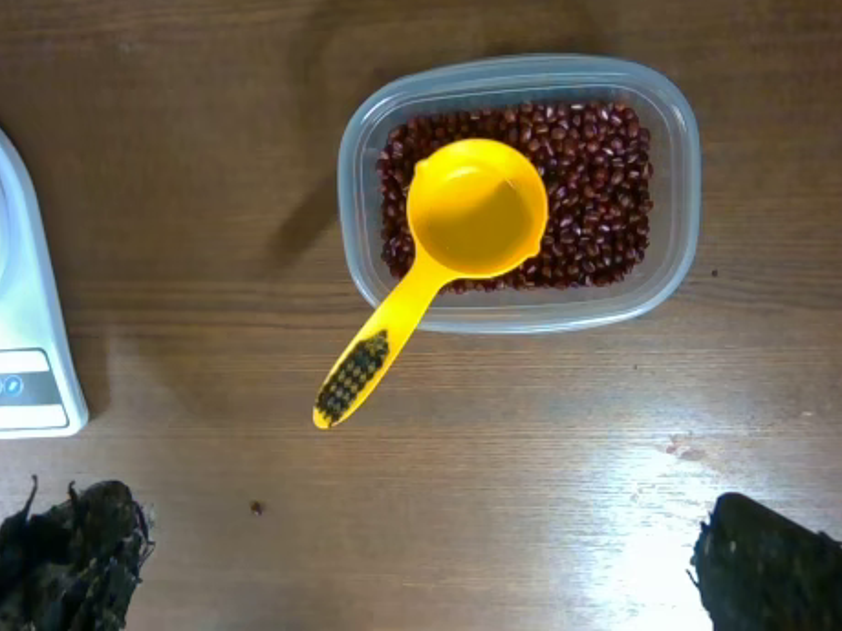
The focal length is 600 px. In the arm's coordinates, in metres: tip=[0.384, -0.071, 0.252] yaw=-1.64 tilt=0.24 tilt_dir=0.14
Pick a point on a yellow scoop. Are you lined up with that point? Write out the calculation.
Yellow scoop: pixel (473, 207)
Going straight down, the gripper lands at: (450, 293)
Gap right in the image ≈ 0.011 m
Gap up in the image ≈ 0.043 m
Image right, in the arm's axes = (cos(yaw), sin(yaw)) = (cos(-1.64), sin(-1.64)) = (-0.069, -0.998)
Image up, in the arm's axes = (-sin(yaw), cos(yaw)) = (0.998, -0.069)
Move = gap right · image right + gap up · image up = 0.011 · (-0.069, -0.998) + 0.043 · (0.998, -0.069) = (0.042, -0.014) m
New position = tip + move = (0.384, -0.071) + (0.042, -0.014) = (0.426, -0.085) m
Distance to move = √(0.042² + (-0.014)²) = 0.044 m
Lined up (within 0.02 m)? 0.044 ≥ 0.02, so no
